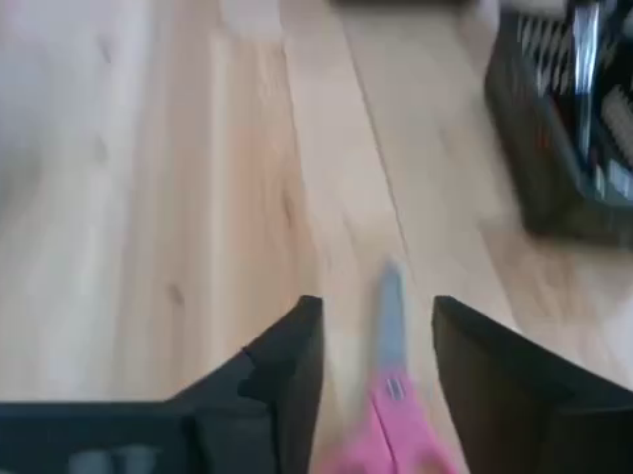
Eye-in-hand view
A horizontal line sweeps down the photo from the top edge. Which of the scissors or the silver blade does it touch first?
The silver blade.
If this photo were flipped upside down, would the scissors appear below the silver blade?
No.
